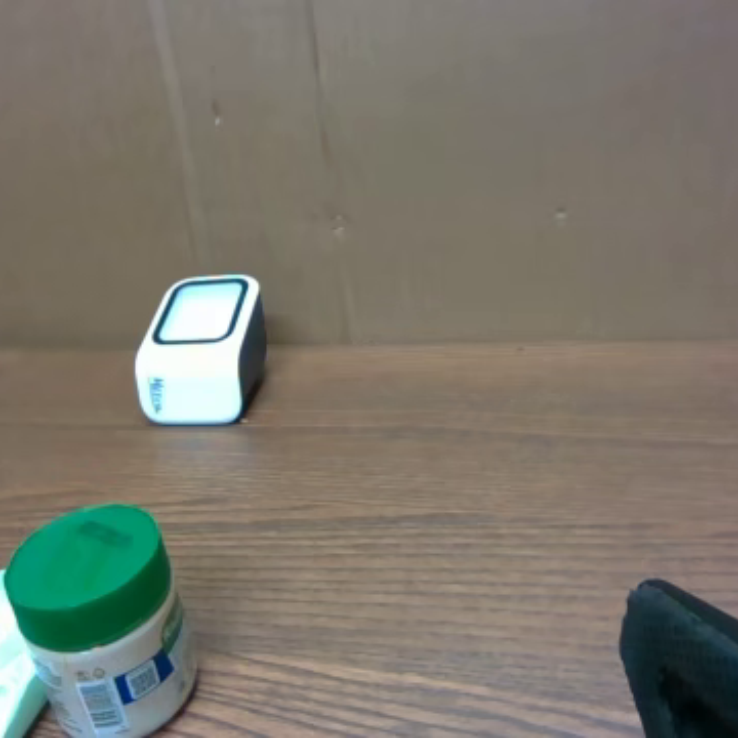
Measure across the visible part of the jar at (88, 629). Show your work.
Physical span ≈ 6.1 cm
Edge pixels: (30, 649), (179, 599)
Apparent span = √((179 - 30)² + (649 - 599)²) = 157 px
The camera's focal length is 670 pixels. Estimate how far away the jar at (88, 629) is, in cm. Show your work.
Depth = focal length · physical span / apparent span = 670 · 6.1 / 157 = 26.0 cm
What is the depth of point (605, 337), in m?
0.58
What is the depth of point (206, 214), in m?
0.64
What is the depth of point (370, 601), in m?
0.35
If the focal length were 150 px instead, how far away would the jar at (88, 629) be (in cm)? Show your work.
Depth = focal length · physical span / apparent span = 150 · 6.1 / 157 = 5.8 cm
